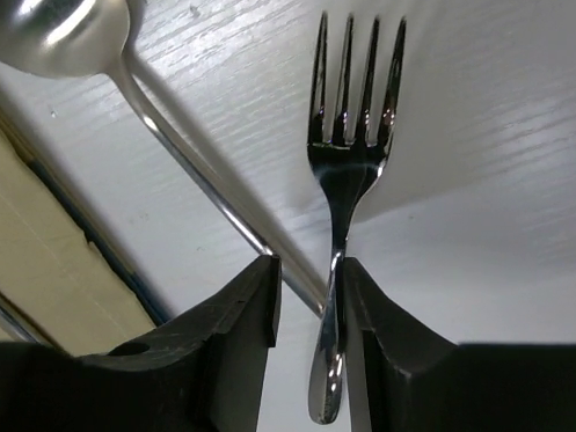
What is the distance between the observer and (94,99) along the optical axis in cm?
15.1

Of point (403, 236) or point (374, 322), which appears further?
point (403, 236)

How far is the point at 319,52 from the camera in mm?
128

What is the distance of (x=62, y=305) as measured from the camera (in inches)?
8.15

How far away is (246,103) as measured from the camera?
0.466 ft

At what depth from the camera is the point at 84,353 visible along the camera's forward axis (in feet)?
0.73

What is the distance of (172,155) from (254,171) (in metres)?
0.03

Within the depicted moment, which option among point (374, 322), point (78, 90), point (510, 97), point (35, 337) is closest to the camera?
point (374, 322)

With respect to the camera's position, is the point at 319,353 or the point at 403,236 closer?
the point at 403,236

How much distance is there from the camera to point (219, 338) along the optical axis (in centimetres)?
8.3

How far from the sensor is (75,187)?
174 millimetres

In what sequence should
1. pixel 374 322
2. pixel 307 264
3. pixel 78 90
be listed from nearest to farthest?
pixel 374 322 < pixel 78 90 < pixel 307 264

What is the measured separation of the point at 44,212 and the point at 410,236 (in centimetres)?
13.6

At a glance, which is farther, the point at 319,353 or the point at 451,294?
the point at 319,353

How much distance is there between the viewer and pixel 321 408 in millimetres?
218

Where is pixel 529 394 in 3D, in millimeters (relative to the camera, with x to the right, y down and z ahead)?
(17, 12, 30)

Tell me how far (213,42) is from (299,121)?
3.4cm

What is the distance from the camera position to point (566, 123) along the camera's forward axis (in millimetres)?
126

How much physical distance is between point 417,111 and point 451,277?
0.217 feet

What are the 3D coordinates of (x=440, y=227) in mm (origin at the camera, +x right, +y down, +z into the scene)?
(53, 4, 154)

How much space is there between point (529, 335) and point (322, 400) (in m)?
0.10

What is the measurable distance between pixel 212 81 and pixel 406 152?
6.4cm

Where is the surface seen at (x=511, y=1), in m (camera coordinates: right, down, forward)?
(0.058, -0.056, 0.112)
